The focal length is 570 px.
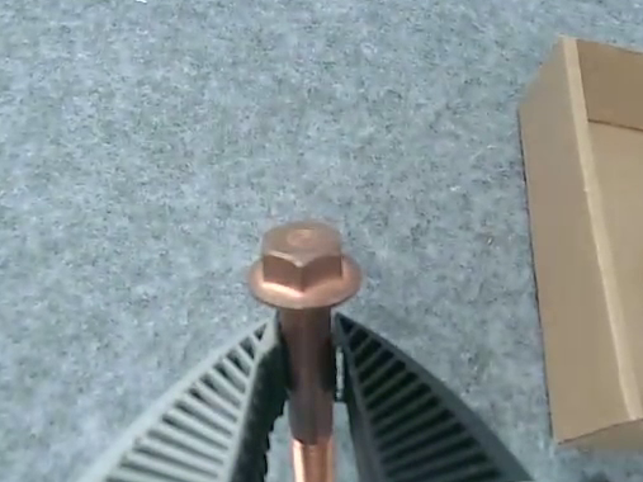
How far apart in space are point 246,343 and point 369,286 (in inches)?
4.37

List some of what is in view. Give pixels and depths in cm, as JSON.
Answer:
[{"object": "cardboard box", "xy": [577, 253], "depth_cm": 21.4}, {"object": "copper bolt", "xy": [307, 368], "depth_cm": 12.2}]

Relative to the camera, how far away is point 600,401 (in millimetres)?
185

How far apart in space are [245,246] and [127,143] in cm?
6.8

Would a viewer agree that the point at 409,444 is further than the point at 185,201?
No

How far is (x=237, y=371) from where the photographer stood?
110 millimetres

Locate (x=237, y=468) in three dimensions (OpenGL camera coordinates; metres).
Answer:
(-0.013, -0.035, -0.088)

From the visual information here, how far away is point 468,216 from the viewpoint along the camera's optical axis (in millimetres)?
249

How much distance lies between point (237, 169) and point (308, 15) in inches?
4.02

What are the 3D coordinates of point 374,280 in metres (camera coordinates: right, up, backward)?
(0.021, -0.016, -0.226)

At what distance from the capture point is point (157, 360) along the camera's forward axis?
7.70 inches

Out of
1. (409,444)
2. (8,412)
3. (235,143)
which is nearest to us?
(409,444)

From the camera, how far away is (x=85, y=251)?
21.4 cm

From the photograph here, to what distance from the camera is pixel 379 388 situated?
0.350 feet

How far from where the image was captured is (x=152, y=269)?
0.699 feet

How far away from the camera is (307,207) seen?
0.238 m

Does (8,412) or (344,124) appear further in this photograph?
(344,124)

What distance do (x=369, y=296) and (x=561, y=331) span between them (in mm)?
75
